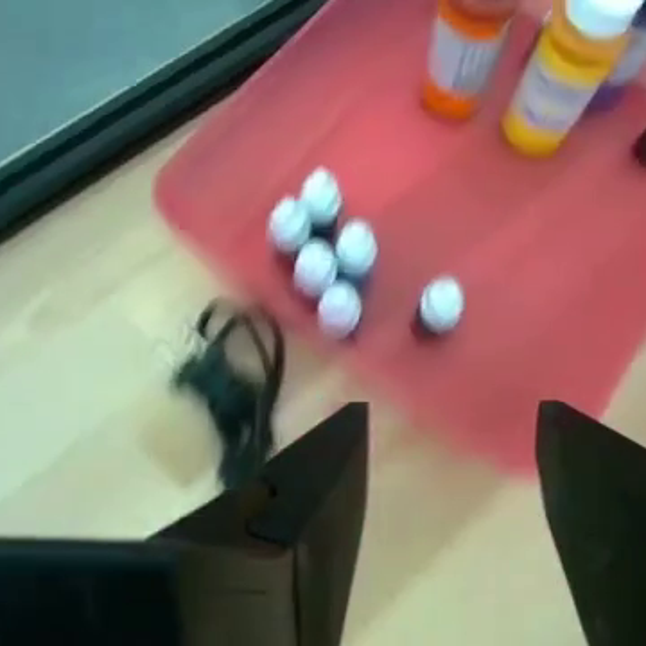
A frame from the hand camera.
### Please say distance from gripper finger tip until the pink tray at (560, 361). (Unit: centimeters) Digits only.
18.8

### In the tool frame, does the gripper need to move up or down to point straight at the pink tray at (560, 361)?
down

